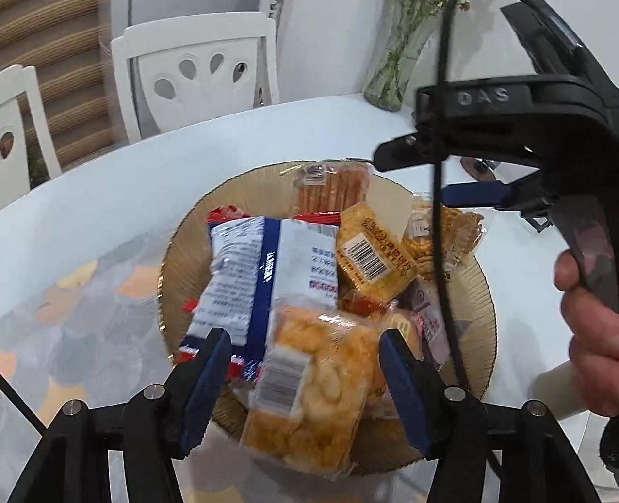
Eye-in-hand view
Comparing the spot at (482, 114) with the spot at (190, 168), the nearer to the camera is the spot at (482, 114).
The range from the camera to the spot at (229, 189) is 241 mm.
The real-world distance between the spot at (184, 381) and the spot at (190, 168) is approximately 350 mm.
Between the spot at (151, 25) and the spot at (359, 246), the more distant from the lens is the spot at (151, 25).
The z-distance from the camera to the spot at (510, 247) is 417 mm.
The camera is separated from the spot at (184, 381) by 79 mm.
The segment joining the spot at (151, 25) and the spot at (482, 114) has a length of 553 mm.
